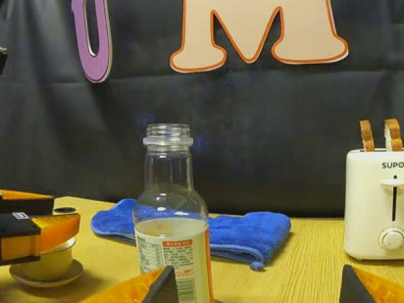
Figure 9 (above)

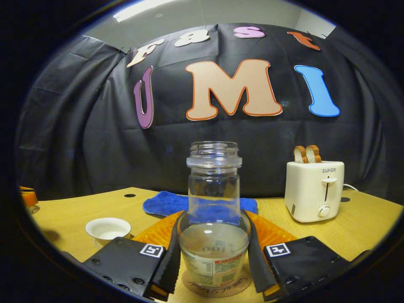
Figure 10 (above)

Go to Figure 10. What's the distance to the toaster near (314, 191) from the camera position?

Around 20.1 cm.

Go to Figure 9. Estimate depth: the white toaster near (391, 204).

Approximately 37.8 cm.

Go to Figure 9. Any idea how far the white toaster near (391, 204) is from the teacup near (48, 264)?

roughly 49.1 cm

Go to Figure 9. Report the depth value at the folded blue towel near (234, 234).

The camera is 52.5 cm from the folded blue towel near (234, 234).

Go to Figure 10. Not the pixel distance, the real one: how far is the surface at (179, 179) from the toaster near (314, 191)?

My estimate is 51.4 cm.

